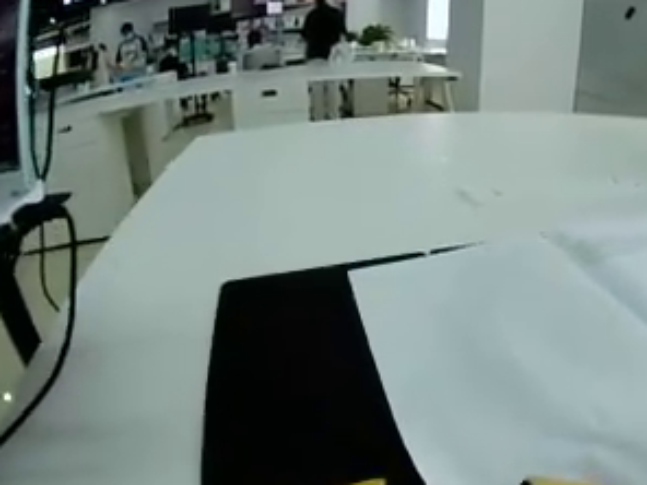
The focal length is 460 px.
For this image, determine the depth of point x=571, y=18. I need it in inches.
98.2 in
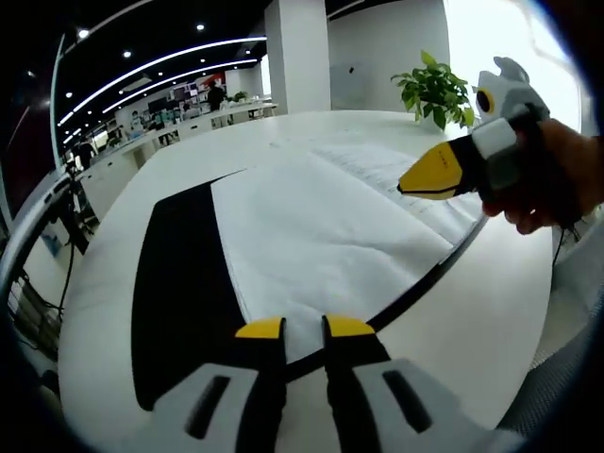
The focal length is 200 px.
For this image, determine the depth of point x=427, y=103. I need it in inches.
23.0 in
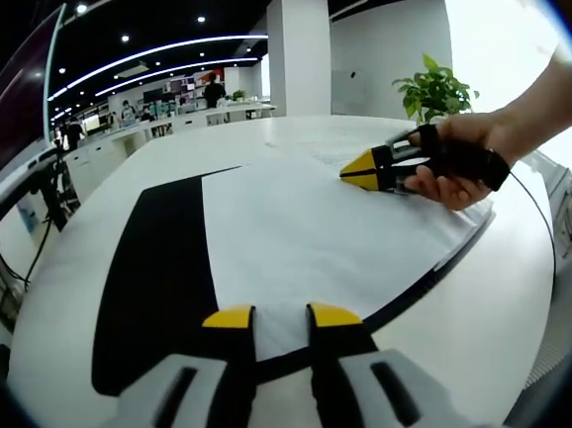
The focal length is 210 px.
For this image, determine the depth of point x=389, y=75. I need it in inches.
86.3 in
